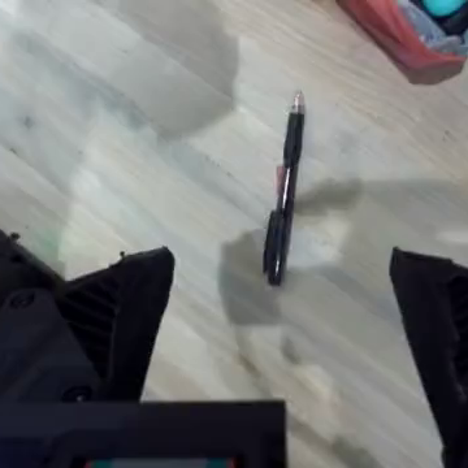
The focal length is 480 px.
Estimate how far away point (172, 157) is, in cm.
37.1
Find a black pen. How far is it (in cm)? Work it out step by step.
Position in the image: (282, 189)
Endpoints: (270, 285), (300, 91)
Size in the image = √((300 − 270)² + (285 − 91)²) = 196 px
Physical size ≈ 14.6 cm
Distance from the camera = focal length × physical size ÷ size in the image = 480 × 14.6 ÷ 196 = 35.8 cm
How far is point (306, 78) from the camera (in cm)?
35.1
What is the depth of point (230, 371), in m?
0.376
